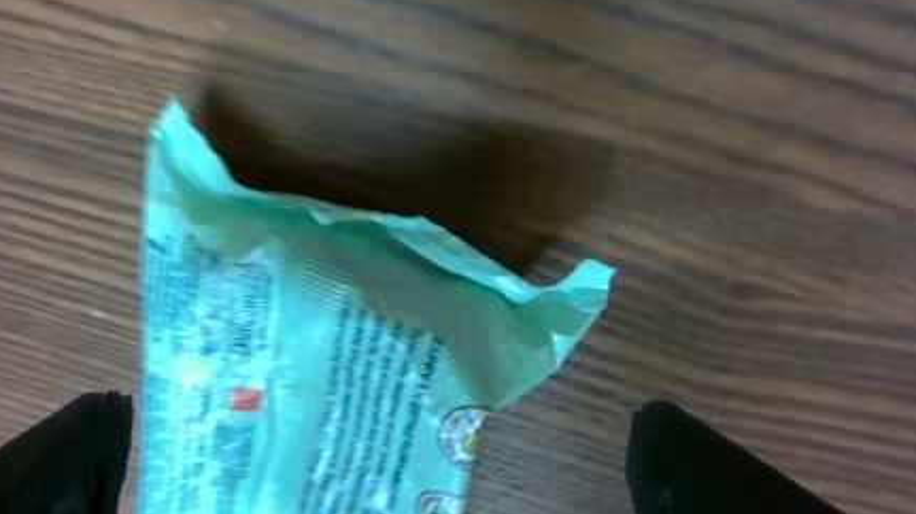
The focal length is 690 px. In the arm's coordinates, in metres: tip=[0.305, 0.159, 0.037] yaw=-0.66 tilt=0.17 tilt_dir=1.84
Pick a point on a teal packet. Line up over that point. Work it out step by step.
Teal packet: pixel (341, 340)
Going straight down, the gripper lands at: (396, 355)
Gap right in the picture ~ -0.010 m
Gap up in the picture ~ 0.001 m
Picture right, in the arm's axes = (cos(yaw), sin(yaw)) = (cos(-0.66), sin(-0.66)) = (0.790, -0.613)
Picture up, in the arm's axes = (-sin(yaw), cos(yaw)) = (0.613, 0.790)
Move = gap right * picture right + gap up * picture up = -0.010 * (0.790, -0.613) + 0.001 * (0.613, 0.790) = (-0.007, 0.007) m
Goal = tip + move = (0.305, 0.159) + (-0.007, 0.007) = (0.298, 0.166) m
Length of the move = sqrt((-0.007)**2 + 0.007**2) = 0.010 m
Already lined up (within 0.02 m)? 0.010 < 0.02, so yes
